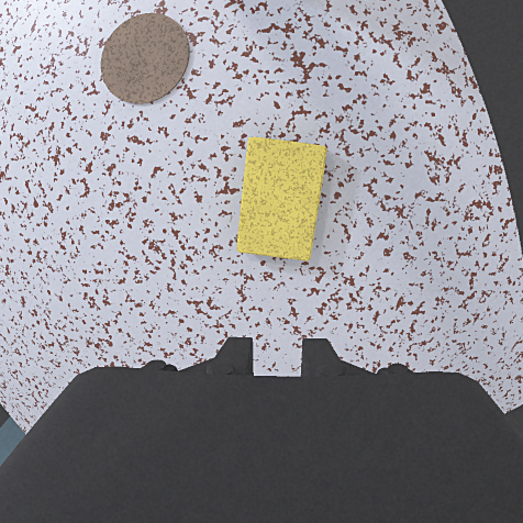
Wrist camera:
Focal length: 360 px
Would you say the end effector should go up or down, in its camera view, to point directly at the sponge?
Up
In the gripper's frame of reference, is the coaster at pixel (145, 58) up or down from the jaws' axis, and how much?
Up: 16.8 cm
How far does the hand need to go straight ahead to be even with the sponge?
Around 24.0 cm
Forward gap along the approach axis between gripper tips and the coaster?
Around 25.4 cm
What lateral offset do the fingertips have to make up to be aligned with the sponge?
Right: 0.1 cm
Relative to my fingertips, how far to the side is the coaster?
Left: 13.2 cm
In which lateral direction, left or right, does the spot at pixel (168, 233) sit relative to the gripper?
Left
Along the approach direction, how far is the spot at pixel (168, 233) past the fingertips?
Around 27.2 cm
